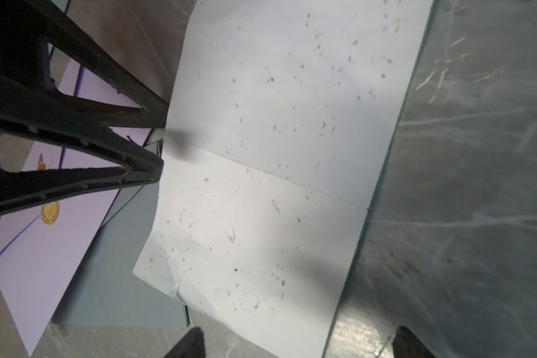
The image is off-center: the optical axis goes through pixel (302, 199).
What move, in mm along the camera axes (x right, y up, z forward), would bring the gripper's fingertips exactly to the purple envelope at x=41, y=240? (-207, 16, 112)
Report the 3D vector pointing from the gripper's fingertips to the gold seal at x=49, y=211. Axes: x right, y up, z forward. Units: mm. (-197, 37, 108)
